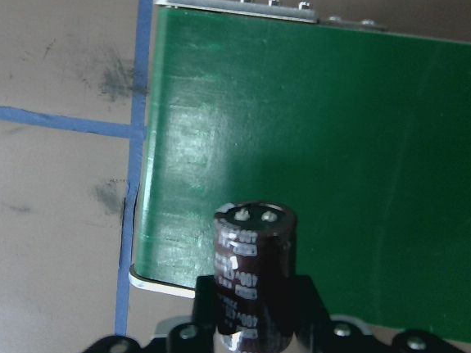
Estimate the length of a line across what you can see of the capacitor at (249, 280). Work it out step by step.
Physical span ≈ 2.8 cm
Endpoints: (215, 280), (292, 280)
Span in the image = 292 − 215 = 77 px
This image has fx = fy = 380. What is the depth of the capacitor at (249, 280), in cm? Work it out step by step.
Depth = focal length × physical span / span in the image = 380 × 2.8 / 77 = 13.8 cm
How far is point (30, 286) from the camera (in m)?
0.318
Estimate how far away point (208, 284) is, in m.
0.147
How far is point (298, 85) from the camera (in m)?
0.189
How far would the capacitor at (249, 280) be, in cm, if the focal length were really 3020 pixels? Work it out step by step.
Depth = focal length × physical span / span in the image = 3020 × 2.8 / 77 = 109.8 cm
